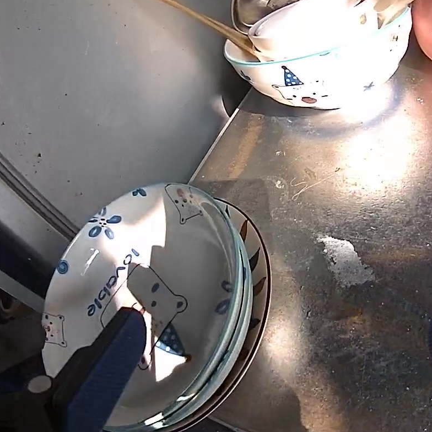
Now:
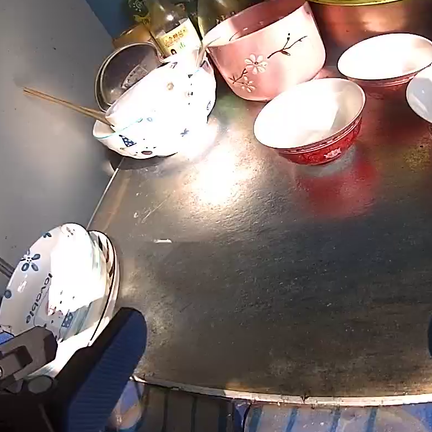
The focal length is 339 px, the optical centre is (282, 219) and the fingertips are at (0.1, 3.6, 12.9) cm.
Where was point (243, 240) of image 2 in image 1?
out of view
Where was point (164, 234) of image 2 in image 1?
[336, 229]
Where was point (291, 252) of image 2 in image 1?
out of view
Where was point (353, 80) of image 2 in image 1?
out of view
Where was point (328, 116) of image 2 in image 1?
out of view
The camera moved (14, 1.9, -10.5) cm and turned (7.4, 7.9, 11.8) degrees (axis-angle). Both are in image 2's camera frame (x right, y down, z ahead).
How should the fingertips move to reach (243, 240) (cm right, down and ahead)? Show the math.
In image 1: out of view, so can't triangulate
Depth ≈ 30.4 cm
Right of the camera = (x - centre x) * depth / focal length = (243 - 282) * 30.4 / 339 = -3.5 cm
Down from the camera = (y - centre y) * depth / focal length = (240 - 219) * 30.4 / 339 = 1.9 cm
Offset = (right, down, depth) - fingertips = (-3.5, 1.9, 30.4) - (0.1, 3.6, 12.9) = (-3.6, -1.7, 17.5) cm
Between the fingers? no
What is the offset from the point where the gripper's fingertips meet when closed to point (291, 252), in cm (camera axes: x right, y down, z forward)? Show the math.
In image 1: out of view, so can't triangulate
Depth ≈ 27.5 cm
Right of the camera = (x - centre x) * depth / focal length = (291 - 282) * 27.5 / 339 = 0.7 cm
Down from the camera = (y - centre y) * depth / focal length = (252 - 219) * 27.5 / 339 = 2.7 cm
Offset = (right, down, depth) - fingertips = (0.7, 2.7, 27.5) - (0.1, 3.6, 12.9) = (0.6, -0.9, 14.6) cm
Between the fingers? no
